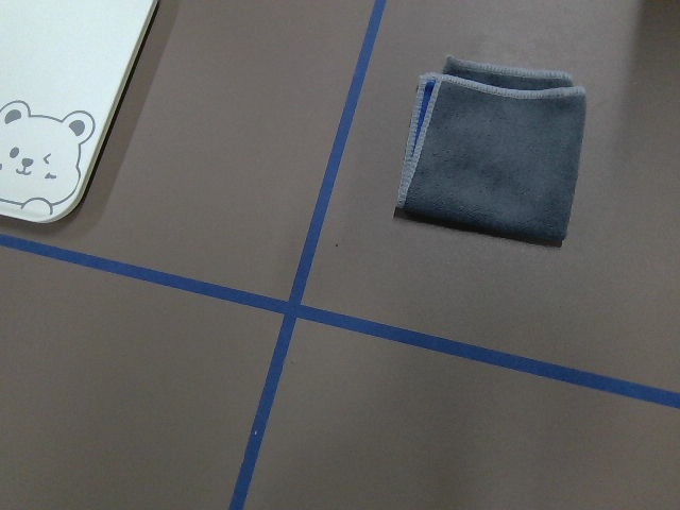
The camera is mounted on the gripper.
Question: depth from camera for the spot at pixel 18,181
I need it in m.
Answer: About 0.438 meters.

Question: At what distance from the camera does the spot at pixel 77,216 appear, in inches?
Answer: About 16.6 inches.

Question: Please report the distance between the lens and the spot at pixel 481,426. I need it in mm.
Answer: About 339 millimeters.

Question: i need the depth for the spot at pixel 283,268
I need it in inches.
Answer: About 15.2 inches.

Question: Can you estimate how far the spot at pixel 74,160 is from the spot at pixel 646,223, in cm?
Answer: About 46.9 centimeters.

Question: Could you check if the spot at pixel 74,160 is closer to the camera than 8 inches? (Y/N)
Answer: N.

